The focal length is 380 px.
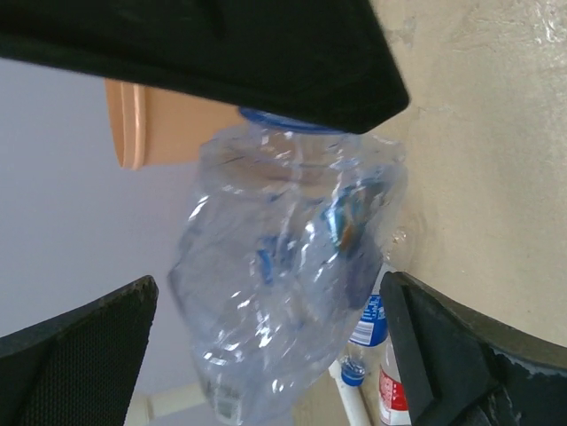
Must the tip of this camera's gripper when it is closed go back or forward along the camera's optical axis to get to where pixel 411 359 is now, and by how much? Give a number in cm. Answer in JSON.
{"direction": "back", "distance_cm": 3.4}

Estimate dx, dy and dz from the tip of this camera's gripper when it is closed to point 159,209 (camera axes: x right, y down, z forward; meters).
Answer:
(-0.227, -0.031, 0.564)

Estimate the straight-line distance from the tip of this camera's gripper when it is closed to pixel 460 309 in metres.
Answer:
0.069

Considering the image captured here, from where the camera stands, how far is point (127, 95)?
37.5 centimetres

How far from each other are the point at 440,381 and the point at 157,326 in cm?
66.5

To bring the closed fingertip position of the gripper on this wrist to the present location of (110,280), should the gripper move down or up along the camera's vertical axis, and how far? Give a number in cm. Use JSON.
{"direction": "down", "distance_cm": 9.0}

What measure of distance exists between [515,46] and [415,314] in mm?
261

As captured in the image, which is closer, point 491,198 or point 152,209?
point 491,198

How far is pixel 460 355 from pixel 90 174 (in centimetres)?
70.7

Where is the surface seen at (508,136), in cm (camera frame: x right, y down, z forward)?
(17.4, -5.9, 28.8)

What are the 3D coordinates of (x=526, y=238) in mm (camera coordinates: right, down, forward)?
(187, 19, 286)

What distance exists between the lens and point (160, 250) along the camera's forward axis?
0.704 m

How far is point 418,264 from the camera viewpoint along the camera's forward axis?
38.8 cm

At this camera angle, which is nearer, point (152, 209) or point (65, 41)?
point (65, 41)

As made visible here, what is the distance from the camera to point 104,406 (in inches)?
4.05

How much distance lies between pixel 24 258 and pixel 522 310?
0.691m

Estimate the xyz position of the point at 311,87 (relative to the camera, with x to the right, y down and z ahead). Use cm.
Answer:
(0.5, -2.1, 6.5)

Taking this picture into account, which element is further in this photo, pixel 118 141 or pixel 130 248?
pixel 130 248

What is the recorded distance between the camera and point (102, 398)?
0.333 feet

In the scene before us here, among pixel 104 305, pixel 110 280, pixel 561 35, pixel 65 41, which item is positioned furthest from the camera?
pixel 110 280

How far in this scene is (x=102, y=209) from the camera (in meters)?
0.675

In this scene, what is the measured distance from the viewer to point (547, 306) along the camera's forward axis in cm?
27.7

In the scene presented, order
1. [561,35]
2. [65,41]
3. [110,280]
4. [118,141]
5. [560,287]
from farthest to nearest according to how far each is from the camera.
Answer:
[110,280] > [118,141] > [560,287] > [561,35] > [65,41]

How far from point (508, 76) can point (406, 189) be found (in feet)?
0.464

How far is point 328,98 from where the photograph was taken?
0.224ft

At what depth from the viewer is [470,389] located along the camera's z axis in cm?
7.9

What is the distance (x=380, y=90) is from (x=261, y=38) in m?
0.028
